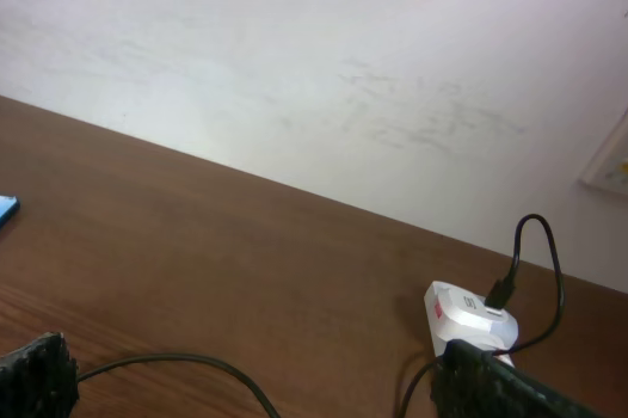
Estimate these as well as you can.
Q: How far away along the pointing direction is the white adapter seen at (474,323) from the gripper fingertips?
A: 19.4 cm
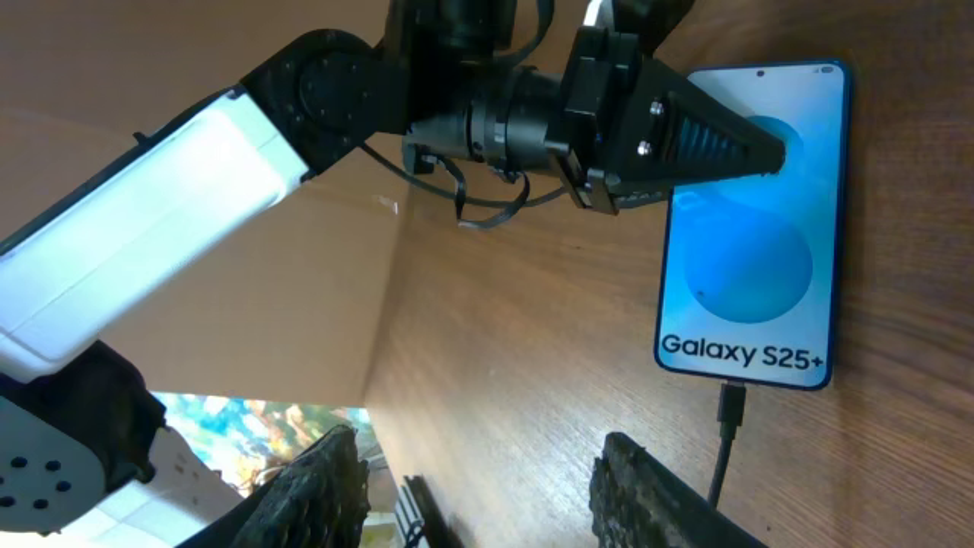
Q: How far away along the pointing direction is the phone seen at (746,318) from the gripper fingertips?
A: 14.4 cm
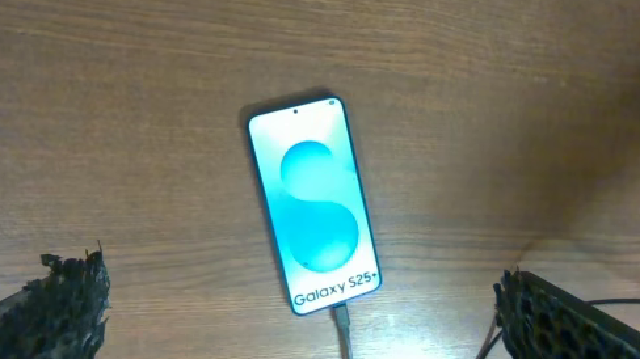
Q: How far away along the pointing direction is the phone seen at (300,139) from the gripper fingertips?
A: 21.3 cm
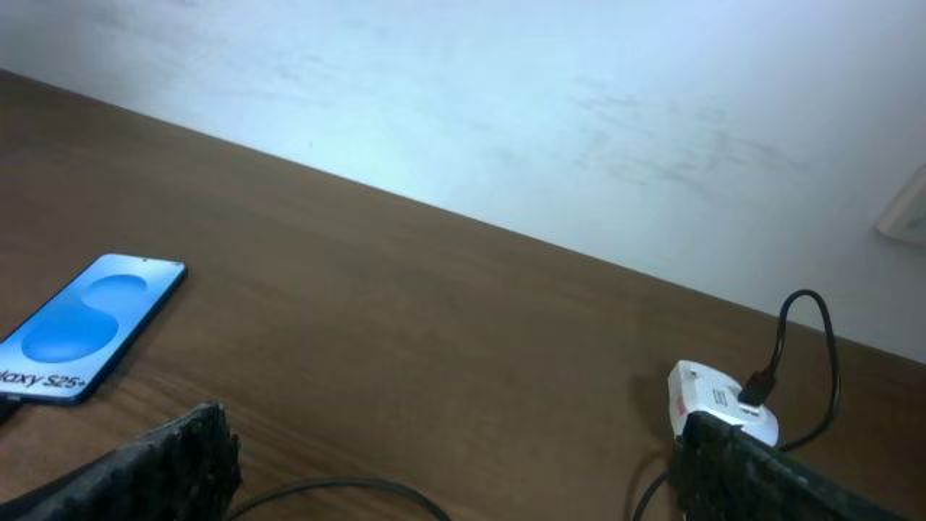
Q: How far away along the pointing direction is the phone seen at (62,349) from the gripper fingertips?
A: 19.7 cm
